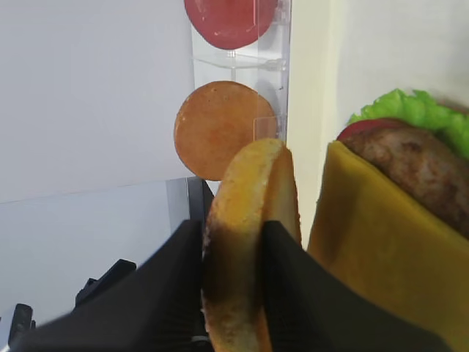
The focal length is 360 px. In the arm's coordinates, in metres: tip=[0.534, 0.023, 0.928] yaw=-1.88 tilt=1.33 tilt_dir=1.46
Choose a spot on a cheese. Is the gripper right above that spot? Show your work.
Cheese: at (374, 235)
Going straight down, the gripper lands at: (395, 211)
Offset right in the image ~ -0.005 m
Offset up in the image ~ -0.016 m
Image right, in the arm's axes = (cos(yaw), sin(yaw)) = (cos(-1.88), sin(-1.88)) = (-0.304, -0.953)
Image up, in the arm's axes = (-sin(yaw), cos(yaw)) = (0.953, -0.304)
Move = offset right * image right + offset up * image up = -0.005 * (-0.304, -0.953) + (-0.016) * (0.953, -0.304) = (-0.014, 0.010) m
New position = tip + move = (0.534, 0.023) + (-0.014, 0.010) = (0.520, 0.033) m
Distance to move = sqrt((-0.014)**2 + 0.010**2) = 0.017 m
Lined up (within 0.02 m)? 0.017 < 0.02, so yes
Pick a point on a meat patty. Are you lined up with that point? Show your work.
Meat patty: at (418, 165)
Going straight down, the gripper lands at: (395, 211)
Offset right in the image ~ -0.003 m
Offset up in the image ~ 0.019 m
Image right, in the arm's axes = (cos(yaw), sin(yaw)) = (cos(-1.88), sin(-1.88)) = (-0.304, -0.953)
Image up, in the arm's axes = (-sin(yaw), cos(yaw)) = (0.953, -0.304)
Move = offset right * image right + offset up * image up = -0.003 * (-0.304, -0.953) + 0.019 * (0.953, -0.304) = (0.019, -0.003) m
New position = tip + move = (0.534, 0.023) + (0.019, -0.003) = (0.553, 0.020) m
Distance to move = sqrt(0.019**2 + (-0.003)**2) = 0.019 m
Lined up (within 0.02 m)? 0.019 < 0.02, so yes
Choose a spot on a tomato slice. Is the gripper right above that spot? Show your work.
Tomato slice: at (366, 127)
Going straight down, the gripper lands at: (395, 211)
Offset right in the image ~ -0.041 m
Offset up in the image ~ 0.015 m
Image right, in the arm's axes = (cos(yaw), sin(yaw)) = (cos(-1.88), sin(-1.88)) = (-0.304, -0.953)
Image up, in the arm's axes = (-sin(yaw), cos(yaw)) = (0.953, -0.304)
Move = offset right * image right + offset up * image up = -0.041 * (-0.304, -0.953) + 0.015 * (0.953, -0.304) = (0.027, 0.035) m
New position = tip + move = (0.534, 0.023) + (0.027, 0.035) = (0.561, 0.058) m
Distance to move = sqrt(0.027**2 + 0.035**2) = 0.044 m
Lined up (within 0.02 m)? 0.044 >= 0.02, so no
